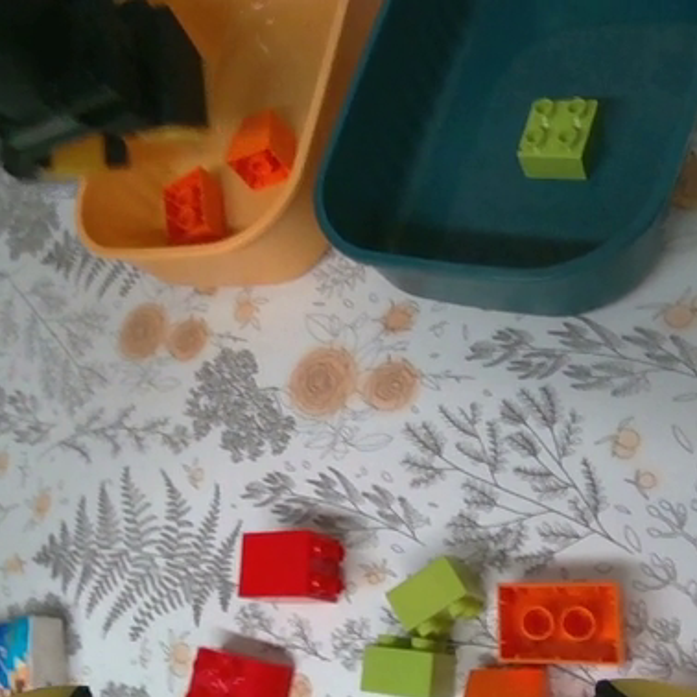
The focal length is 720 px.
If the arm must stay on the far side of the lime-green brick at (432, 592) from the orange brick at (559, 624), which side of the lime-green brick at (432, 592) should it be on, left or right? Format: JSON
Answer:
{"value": "left"}
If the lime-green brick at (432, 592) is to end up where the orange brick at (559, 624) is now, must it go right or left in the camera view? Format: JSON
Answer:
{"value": "right"}
